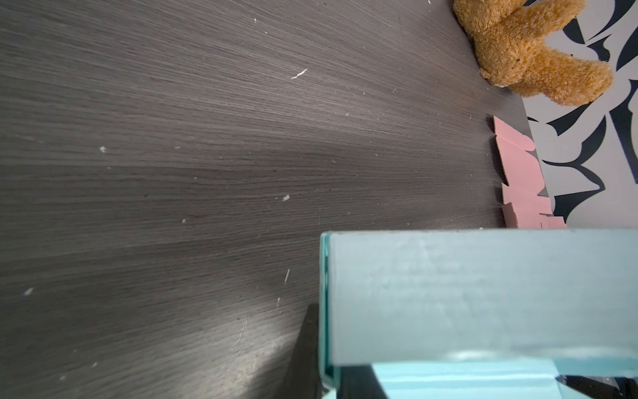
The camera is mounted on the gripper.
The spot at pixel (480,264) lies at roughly 76 mm from the camera.
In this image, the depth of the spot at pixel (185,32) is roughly 168 mm.
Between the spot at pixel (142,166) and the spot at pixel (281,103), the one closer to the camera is the spot at pixel (142,166).
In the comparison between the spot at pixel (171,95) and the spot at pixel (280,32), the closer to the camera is the spot at pixel (171,95).
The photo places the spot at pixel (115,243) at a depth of 126 mm.
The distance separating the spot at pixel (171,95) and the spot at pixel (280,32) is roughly 119 mm.
